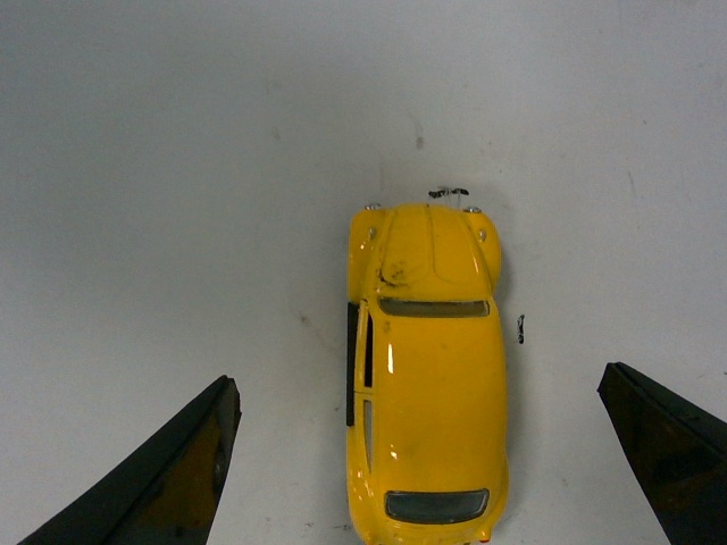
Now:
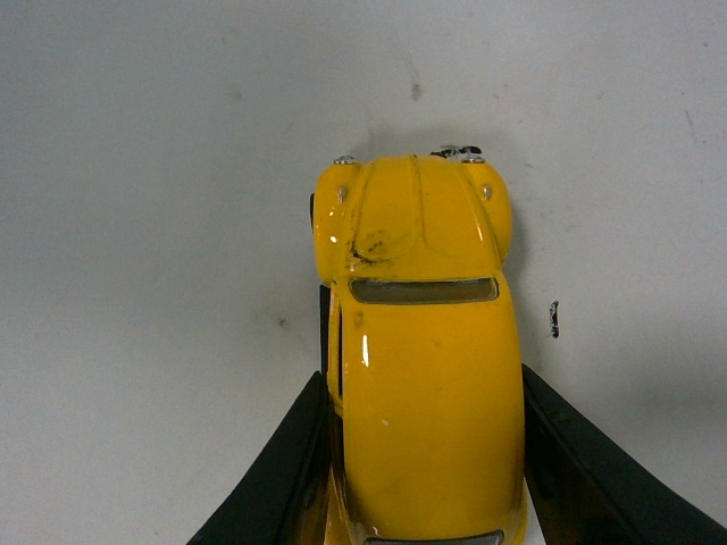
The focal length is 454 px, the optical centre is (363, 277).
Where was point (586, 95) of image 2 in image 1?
[553, 154]
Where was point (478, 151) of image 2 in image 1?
[466, 193]
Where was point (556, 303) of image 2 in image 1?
[522, 316]
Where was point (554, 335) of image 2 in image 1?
[520, 341]
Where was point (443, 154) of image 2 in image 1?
[439, 194]
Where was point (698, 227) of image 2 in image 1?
[634, 262]
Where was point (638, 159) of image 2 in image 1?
[591, 206]
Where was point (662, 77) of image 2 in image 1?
[612, 145]
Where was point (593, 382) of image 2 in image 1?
[548, 379]
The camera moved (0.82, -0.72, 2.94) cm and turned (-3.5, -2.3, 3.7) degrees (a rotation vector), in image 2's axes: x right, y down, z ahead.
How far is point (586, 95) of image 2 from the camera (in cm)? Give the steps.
Match in image 1: (553, 154)
Lens distortion: small
Corrected for the turn = (553, 154) rotated by (3.5, 2.3, -3.7) degrees = (569, 108)
Parallax in x = 569 − 586 = -17 px
Pixels from centre = 569 − 363 = 206 px
Depth = (focal length × move right − pixels from centre × move ahead) / parallax = (454 × 0.82 − 206 × 2.94) / (-17) = (372.28 − 605.64) / (-17) = -233.36 / (-17) = 13.7 cm
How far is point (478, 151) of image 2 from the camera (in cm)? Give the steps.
Match in image 1: (466, 193)
Lens distortion: small
Corrected for the turn = (466, 193) rotated by (3.5, 2.3, -3.7) degrees = (480, 156)
Parallax in y = 156 − 151 = 5 px, too small to triangulate
Depth by eye ≈ 12.4 cm
